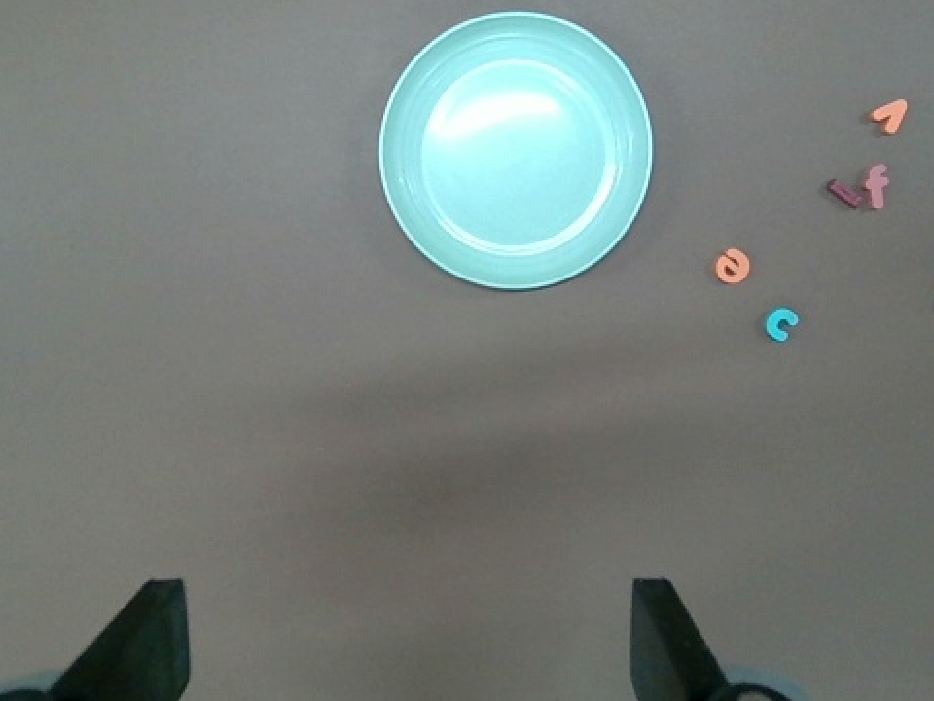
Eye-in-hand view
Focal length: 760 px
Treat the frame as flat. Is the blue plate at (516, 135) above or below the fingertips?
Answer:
In the frame, the blue plate at (516, 135) is above the fingertips.
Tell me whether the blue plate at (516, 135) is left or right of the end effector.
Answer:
My answer: right.
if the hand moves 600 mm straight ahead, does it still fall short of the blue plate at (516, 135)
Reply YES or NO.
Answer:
NO
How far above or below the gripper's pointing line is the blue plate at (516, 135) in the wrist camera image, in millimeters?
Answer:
You need 157 mm up.
